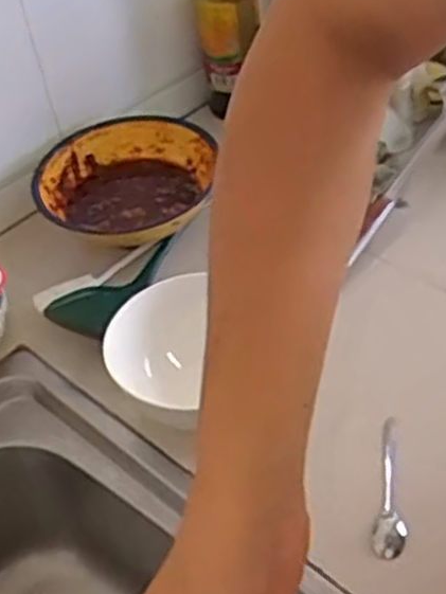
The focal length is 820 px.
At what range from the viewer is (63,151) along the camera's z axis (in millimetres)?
831

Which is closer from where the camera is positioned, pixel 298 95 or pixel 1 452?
pixel 298 95

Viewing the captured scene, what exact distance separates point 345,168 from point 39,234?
22.62 inches

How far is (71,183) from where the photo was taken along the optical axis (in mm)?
829

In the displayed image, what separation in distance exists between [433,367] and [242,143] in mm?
377

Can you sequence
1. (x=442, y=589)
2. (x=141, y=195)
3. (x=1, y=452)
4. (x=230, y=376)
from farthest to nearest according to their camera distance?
(x=141, y=195) > (x=1, y=452) > (x=442, y=589) > (x=230, y=376)

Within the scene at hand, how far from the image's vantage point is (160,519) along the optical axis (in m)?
0.608

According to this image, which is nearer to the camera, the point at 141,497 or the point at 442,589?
the point at 442,589

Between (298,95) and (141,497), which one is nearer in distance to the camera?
(298,95)

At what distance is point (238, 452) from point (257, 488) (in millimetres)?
16

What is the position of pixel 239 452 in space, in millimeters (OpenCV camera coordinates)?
(7, 61, 321)

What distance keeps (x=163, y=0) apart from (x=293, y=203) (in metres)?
0.675

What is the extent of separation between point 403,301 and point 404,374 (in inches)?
3.22

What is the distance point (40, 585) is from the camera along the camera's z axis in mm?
749

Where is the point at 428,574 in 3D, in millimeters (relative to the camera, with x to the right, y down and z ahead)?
(137, 185, 541)

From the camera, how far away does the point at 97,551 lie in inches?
28.44

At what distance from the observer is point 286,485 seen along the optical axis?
1.079 feet

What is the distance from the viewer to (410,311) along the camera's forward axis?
708 millimetres

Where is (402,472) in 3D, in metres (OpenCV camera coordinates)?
(0.131, 0.129, 0.595)

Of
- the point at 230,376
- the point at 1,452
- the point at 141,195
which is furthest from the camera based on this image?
the point at 141,195

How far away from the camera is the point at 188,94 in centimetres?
98.2

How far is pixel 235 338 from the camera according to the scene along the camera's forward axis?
334 millimetres

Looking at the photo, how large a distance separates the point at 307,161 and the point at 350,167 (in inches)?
0.84
